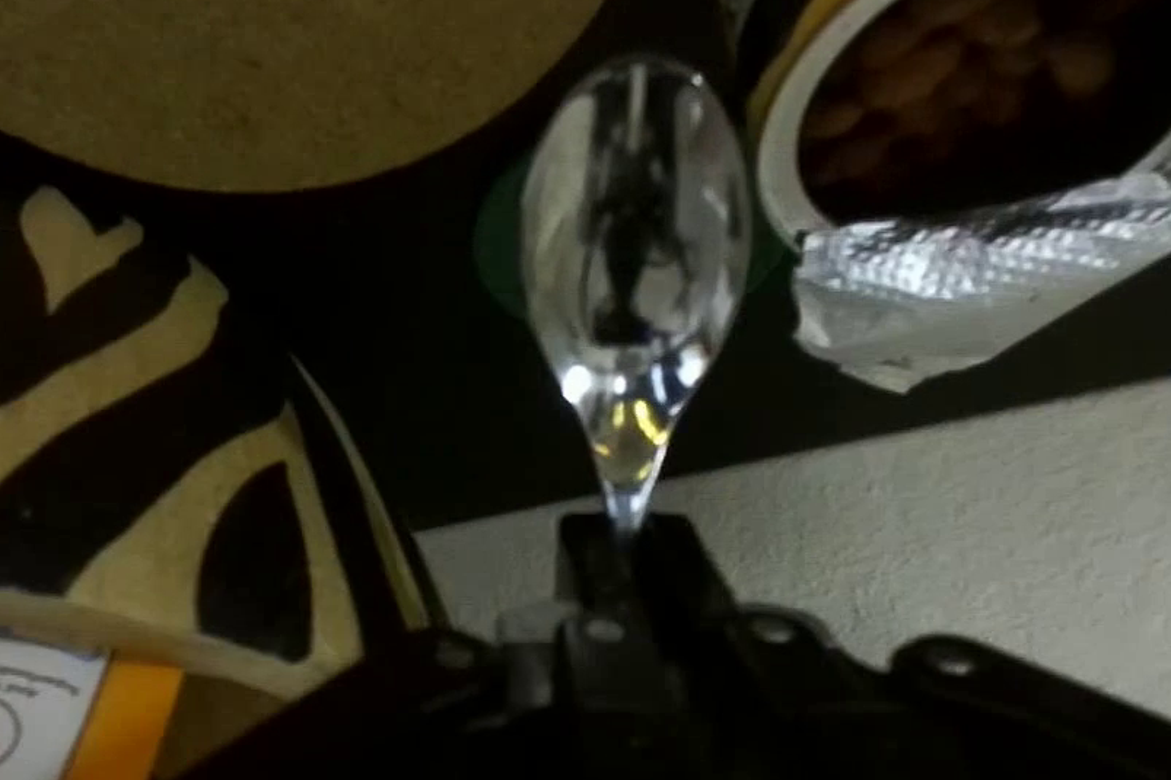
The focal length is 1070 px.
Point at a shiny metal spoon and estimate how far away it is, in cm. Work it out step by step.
Pixel: (636, 188)
Endpoints: (636, 57), (636, 531)
Apparent size = 531 − 57 = 474 px
Actual size ≈ 6.9 cm
Depth = focal length × actual size ÷ apparent size = 1070 × 6.9 ÷ 474 = 15.6 cm
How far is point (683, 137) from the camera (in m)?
0.15
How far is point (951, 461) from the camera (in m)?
0.38
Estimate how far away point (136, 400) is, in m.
0.20
